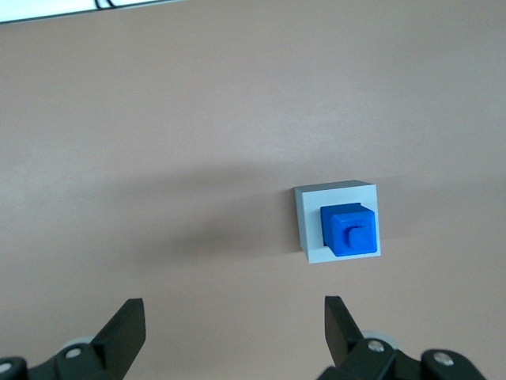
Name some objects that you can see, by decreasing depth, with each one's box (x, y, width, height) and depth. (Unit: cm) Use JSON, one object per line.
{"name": "light blue box", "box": [294, 180, 87, 84], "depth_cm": 37.9}
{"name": "blue block", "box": [320, 203, 57, 54], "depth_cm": 32.1}

